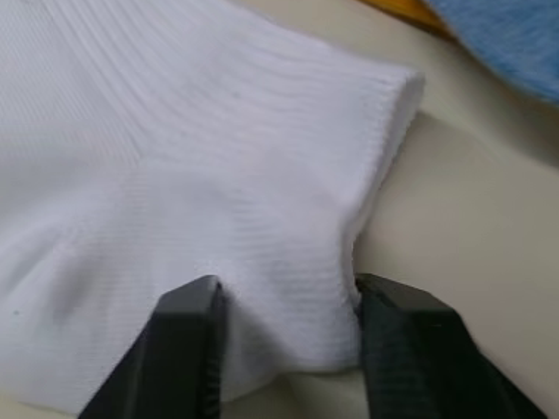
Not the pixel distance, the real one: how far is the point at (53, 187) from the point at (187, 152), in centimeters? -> 3 cm
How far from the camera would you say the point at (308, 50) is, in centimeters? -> 12 cm
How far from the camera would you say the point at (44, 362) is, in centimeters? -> 10 cm
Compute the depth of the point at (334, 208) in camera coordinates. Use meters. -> 0.10 m
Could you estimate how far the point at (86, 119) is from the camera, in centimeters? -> 12 cm
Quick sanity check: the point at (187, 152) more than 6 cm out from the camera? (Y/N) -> Y
